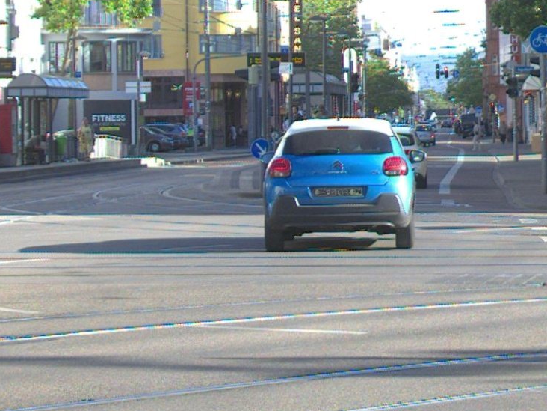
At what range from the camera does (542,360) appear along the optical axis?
52.7 feet

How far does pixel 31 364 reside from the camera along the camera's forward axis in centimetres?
1623

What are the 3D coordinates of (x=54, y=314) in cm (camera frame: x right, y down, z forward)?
(-173, 85, 2044)

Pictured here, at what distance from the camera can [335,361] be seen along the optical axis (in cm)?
1606

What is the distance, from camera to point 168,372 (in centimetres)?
1551

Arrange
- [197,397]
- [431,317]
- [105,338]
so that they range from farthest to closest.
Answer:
1. [431,317]
2. [105,338]
3. [197,397]

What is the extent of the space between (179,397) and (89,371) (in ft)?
4.97

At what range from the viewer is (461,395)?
1402cm

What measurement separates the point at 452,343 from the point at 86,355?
2.46m

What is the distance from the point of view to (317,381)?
14750 millimetres

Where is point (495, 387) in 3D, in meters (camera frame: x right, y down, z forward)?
(1.25, 1.02, 14.46)

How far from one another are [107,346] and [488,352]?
2.65m

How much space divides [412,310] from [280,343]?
3.37 meters

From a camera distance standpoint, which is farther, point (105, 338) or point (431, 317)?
point (431, 317)

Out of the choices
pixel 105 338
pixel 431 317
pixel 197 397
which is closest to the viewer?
pixel 197 397

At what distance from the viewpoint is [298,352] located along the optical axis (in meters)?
16.6

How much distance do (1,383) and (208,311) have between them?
581 centimetres

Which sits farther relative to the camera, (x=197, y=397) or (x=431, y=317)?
(x=431, y=317)

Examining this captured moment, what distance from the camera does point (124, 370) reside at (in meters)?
15.6

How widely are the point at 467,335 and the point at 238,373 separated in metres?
2.84

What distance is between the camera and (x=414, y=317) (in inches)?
776

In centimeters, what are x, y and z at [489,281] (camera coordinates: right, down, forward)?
(204, 71, 2416)
